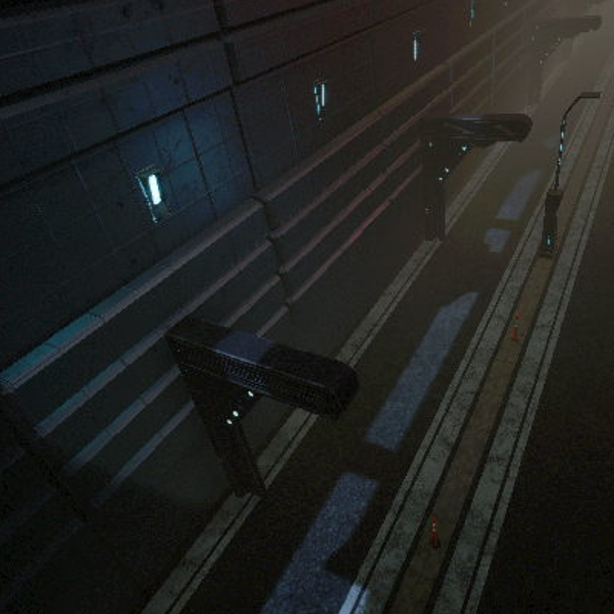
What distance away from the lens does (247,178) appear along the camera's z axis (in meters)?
10.3

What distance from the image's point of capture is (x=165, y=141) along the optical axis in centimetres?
837

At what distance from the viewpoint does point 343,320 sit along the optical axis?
50.0 feet

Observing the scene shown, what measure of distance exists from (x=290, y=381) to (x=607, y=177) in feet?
66.8

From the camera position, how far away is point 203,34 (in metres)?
8.25

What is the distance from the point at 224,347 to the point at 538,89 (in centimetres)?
3037

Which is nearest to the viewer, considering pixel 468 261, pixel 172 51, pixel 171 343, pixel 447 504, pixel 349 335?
pixel 172 51

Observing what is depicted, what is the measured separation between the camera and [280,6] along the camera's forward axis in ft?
31.6

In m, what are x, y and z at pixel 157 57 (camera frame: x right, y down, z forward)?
(-2.39, -4.04, 7.88)

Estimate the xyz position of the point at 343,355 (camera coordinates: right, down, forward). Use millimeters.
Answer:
(1150, 1445, 14970)

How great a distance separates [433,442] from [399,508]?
188 cm

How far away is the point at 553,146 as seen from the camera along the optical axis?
80.6ft

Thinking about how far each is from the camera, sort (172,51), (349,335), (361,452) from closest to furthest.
(172,51) → (361,452) → (349,335)

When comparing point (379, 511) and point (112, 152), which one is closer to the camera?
point (112, 152)

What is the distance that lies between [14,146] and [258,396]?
527 centimetres

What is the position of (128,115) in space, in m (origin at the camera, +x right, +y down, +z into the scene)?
(-2.68, -2.90, 7.47)

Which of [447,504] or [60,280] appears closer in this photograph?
[60,280]

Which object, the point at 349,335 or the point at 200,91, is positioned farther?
the point at 349,335

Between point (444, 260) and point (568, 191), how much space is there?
7531 mm

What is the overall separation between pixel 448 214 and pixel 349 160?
9.14 meters

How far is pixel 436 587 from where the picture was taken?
31.2 feet

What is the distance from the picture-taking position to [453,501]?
1069cm

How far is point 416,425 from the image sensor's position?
12.4 meters
